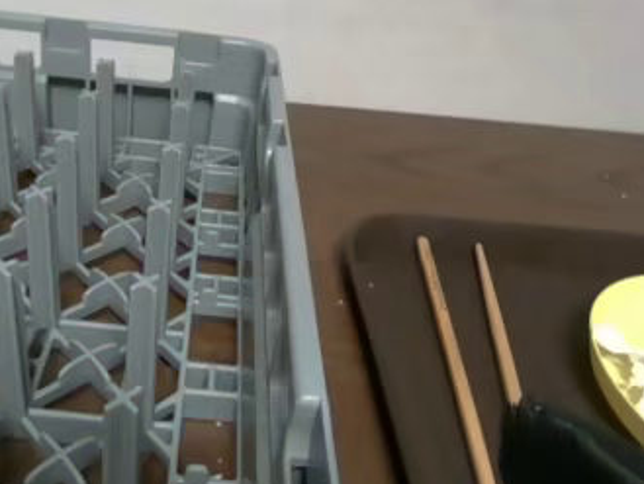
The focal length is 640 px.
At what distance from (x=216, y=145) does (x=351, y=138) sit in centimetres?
14.5

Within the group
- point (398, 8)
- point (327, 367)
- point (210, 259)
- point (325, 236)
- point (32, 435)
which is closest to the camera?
point (32, 435)

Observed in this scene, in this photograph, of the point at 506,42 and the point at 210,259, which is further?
the point at 506,42

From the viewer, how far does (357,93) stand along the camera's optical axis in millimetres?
624

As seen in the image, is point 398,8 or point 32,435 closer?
point 32,435

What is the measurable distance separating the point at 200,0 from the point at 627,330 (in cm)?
41.0

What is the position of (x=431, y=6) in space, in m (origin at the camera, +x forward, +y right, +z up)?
(0.584, 0.096, 0.211)

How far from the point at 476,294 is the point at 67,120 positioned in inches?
11.94

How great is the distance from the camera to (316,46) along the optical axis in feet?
1.931

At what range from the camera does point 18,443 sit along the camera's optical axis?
256 mm

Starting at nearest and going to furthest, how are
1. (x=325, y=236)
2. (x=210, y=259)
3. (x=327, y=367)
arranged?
(x=327, y=367), (x=210, y=259), (x=325, y=236)

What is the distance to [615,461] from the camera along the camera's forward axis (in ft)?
0.258

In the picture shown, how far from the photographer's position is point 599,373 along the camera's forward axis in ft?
1.172

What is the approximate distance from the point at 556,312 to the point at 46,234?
300mm

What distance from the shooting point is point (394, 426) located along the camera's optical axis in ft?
1.027

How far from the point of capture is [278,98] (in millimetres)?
360

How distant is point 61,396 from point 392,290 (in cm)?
20.5

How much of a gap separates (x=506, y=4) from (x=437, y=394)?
0.400 metres

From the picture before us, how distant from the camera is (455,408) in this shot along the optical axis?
0.332 m

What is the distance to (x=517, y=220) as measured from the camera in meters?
0.503

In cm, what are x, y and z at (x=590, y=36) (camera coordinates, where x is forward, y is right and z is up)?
(62.4, 24.1, 19.0)

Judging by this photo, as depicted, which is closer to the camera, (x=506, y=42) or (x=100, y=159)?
(x=100, y=159)

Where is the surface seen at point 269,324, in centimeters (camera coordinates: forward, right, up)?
(24.6, -2.1, -3.1)
